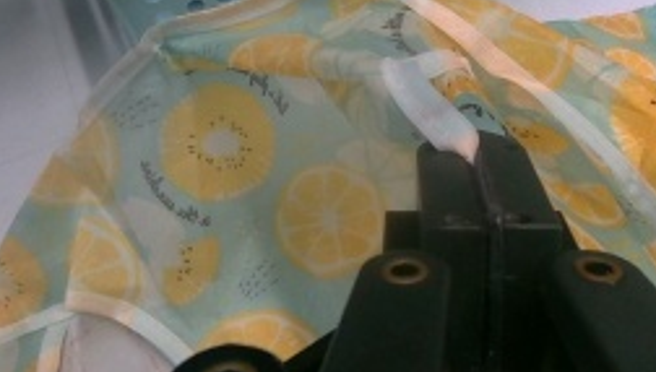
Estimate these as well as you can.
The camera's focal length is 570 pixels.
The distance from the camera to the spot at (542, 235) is 0.078 m.
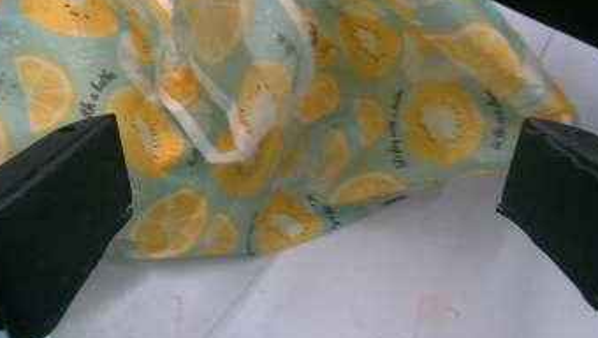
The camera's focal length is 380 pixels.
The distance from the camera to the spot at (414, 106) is 0.211 m.
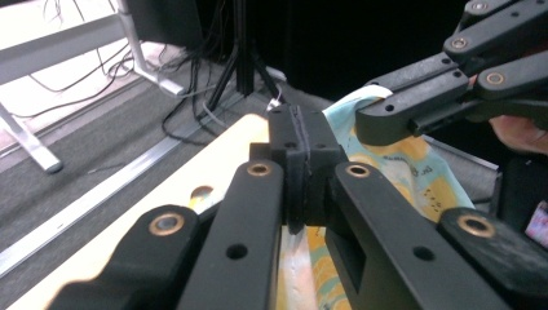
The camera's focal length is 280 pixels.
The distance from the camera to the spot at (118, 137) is 1.437 m.
